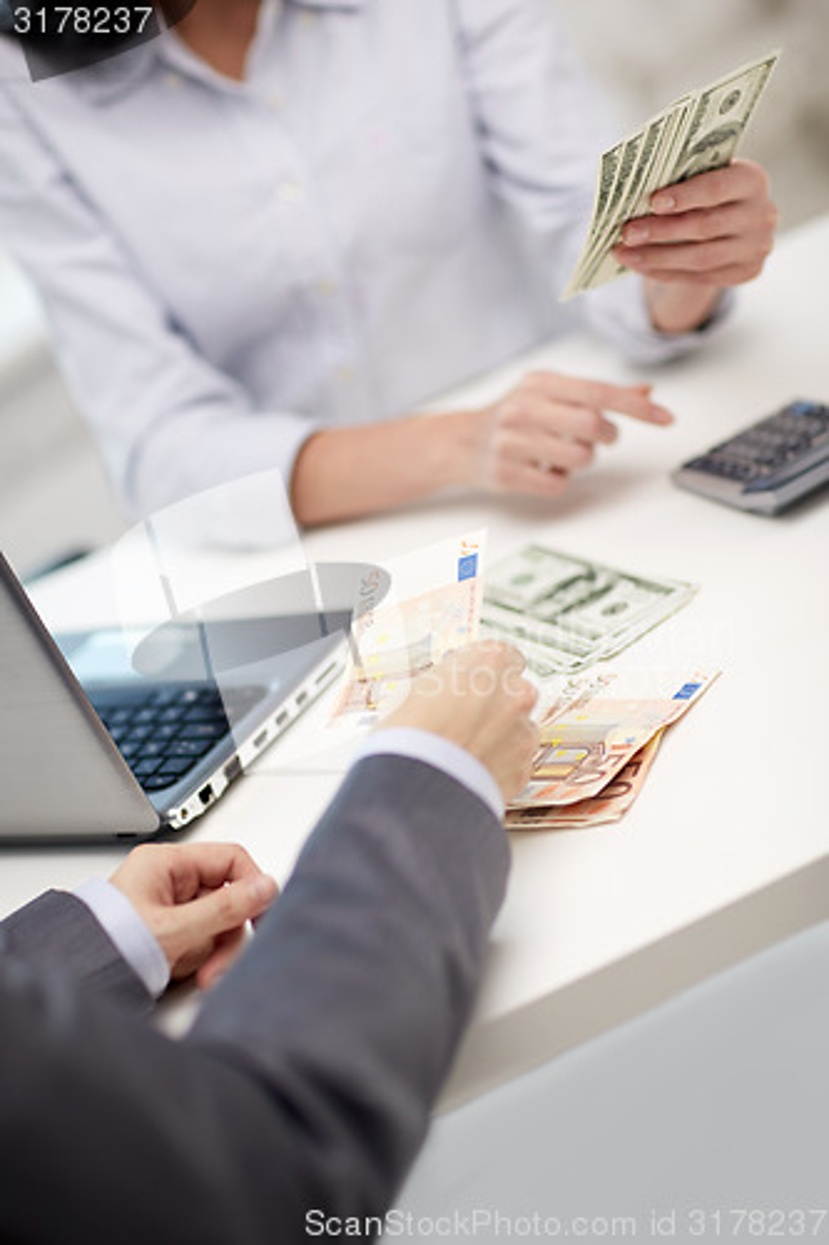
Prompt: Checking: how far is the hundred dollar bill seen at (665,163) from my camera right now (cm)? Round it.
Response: approx. 100 cm

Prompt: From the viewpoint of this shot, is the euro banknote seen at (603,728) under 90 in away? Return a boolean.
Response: true

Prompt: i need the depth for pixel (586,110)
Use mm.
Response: approx. 1345 mm

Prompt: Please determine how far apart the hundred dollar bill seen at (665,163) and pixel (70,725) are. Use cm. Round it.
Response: approx. 43 cm

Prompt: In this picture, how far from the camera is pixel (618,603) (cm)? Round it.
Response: approx. 100 cm

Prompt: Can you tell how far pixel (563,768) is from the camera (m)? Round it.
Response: approx. 0.88 m

